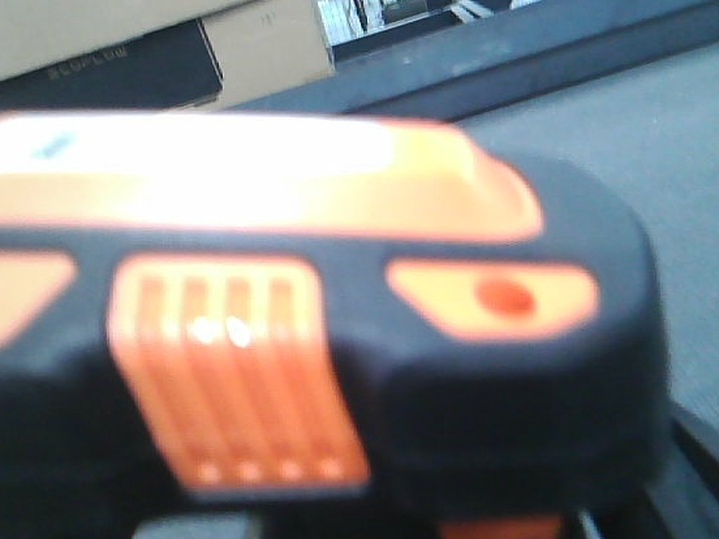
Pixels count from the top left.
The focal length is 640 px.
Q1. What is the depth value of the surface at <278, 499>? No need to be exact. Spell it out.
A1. Six centimetres.

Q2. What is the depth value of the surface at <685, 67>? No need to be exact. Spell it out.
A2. Sixty centimetres.

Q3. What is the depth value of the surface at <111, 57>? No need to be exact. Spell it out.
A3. Sixty-four centimetres.

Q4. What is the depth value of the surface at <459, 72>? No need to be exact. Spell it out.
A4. Sixty-five centimetres.

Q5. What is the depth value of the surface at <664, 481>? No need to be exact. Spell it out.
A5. Eight centimetres.

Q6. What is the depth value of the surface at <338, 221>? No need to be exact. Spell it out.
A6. Six centimetres.

